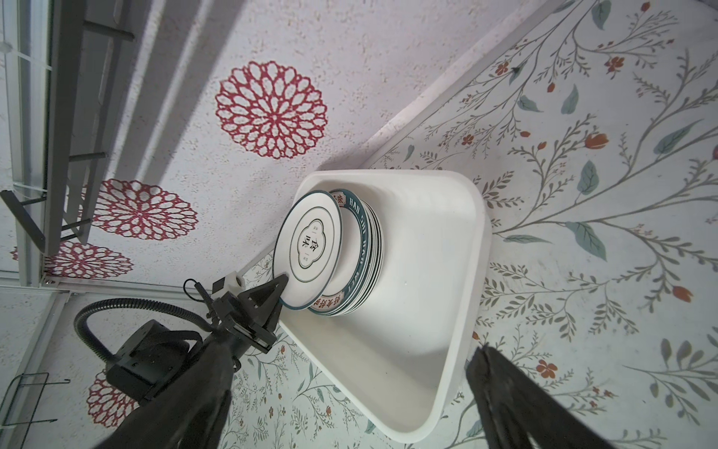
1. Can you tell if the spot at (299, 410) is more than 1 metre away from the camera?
no
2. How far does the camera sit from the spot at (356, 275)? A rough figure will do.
~35 centimetres
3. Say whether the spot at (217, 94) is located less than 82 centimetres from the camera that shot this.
yes
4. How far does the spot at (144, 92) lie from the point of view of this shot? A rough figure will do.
~35 centimetres
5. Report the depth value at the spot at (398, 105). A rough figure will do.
~43 centimetres
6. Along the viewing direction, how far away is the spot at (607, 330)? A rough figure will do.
~20 centimetres
